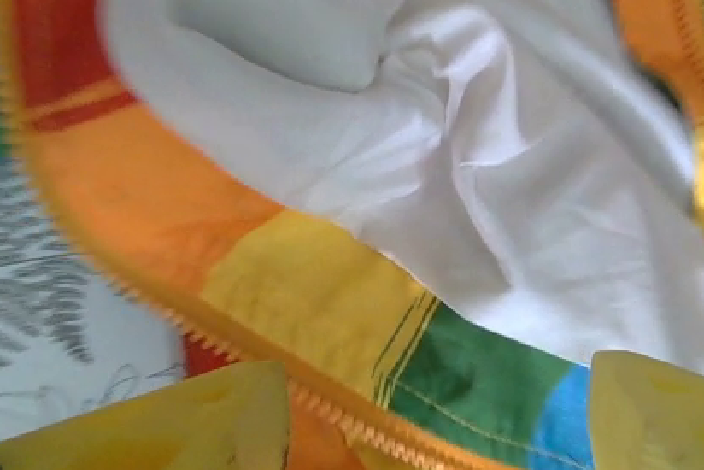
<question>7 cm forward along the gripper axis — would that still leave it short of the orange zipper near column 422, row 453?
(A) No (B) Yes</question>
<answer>A</answer>
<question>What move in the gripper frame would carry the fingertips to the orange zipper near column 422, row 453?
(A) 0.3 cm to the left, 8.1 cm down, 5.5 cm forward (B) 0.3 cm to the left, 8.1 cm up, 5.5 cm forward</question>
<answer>A</answer>
